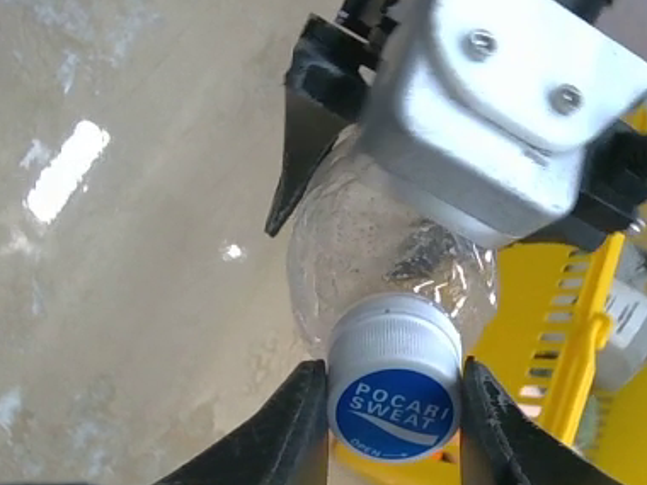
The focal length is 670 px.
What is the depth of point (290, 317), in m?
0.57
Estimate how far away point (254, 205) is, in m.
0.55
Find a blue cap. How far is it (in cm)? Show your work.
Location: (392, 410)
Edges: (395, 293), (395, 462)
Size in the image = 462 - 293 = 169 px
Actual size ≈ 3.7 cm
Depth = focal length × actual size / size in the image = 670 × 3.7 / 169 = 14.7 cm
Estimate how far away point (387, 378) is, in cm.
13.7
